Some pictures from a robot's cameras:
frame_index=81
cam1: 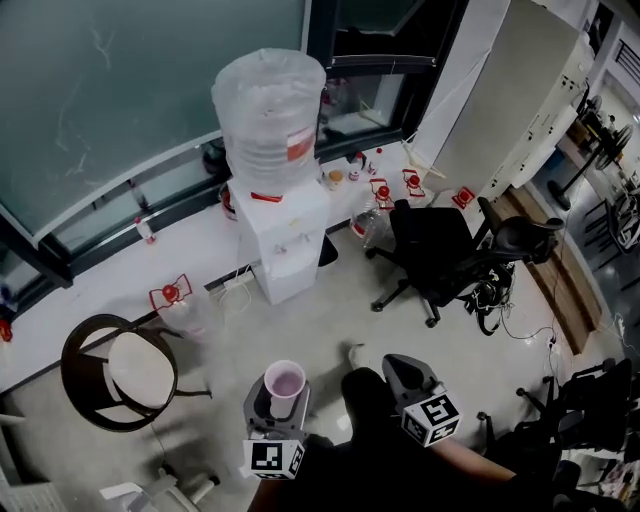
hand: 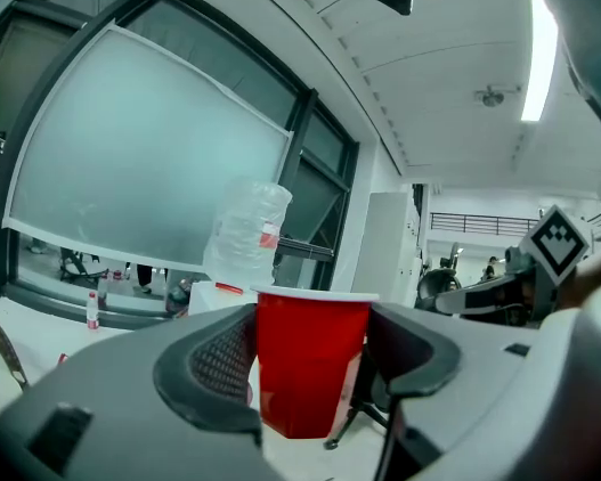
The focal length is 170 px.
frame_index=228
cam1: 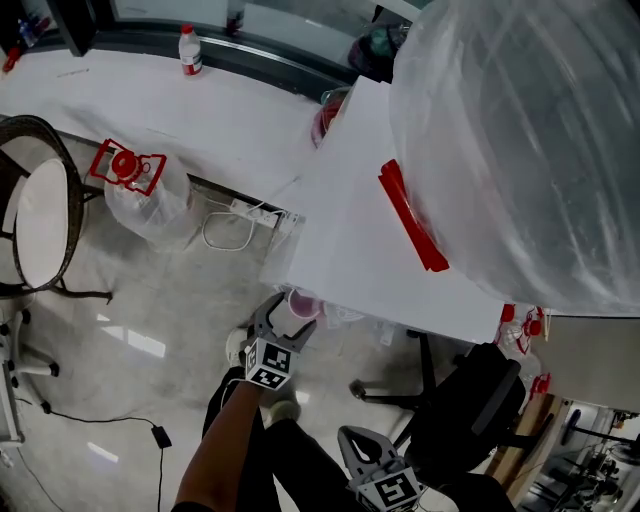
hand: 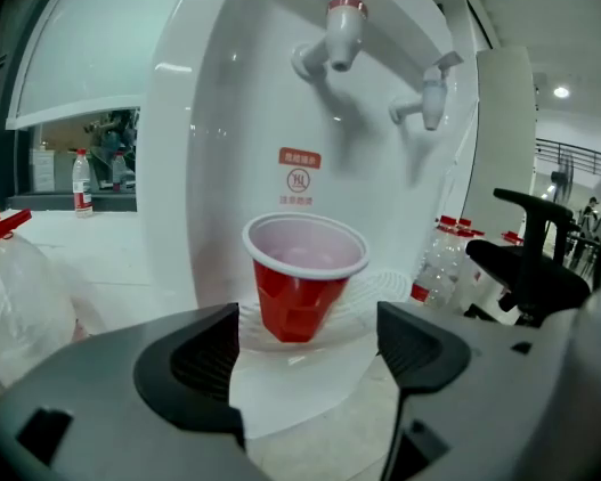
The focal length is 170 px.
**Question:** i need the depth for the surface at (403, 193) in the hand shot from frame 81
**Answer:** 151 cm.

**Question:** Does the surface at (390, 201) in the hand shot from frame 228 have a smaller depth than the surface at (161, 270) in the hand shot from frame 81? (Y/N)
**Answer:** Y.

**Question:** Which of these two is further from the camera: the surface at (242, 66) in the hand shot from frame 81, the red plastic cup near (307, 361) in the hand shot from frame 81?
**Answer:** The surface at (242, 66) in the hand shot from frame 81.

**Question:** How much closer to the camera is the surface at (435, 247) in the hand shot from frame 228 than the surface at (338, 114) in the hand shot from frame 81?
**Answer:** 100 cm.

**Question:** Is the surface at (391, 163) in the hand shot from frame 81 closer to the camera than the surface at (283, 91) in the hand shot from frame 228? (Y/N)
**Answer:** N.

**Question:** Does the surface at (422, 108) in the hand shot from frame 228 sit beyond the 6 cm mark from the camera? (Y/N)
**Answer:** Y.

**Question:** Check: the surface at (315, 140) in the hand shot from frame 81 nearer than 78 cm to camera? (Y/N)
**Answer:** N.

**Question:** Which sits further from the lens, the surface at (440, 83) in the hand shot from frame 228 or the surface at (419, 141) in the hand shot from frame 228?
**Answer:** The surface at (419, 141) in the hand shot from frame 228.

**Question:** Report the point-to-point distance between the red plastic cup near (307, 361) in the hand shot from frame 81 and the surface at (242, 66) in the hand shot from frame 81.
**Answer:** 174 cm.

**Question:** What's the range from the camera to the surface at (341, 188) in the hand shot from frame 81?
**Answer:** 186 cm.

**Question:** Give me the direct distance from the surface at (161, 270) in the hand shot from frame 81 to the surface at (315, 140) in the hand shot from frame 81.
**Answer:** 182 cm.

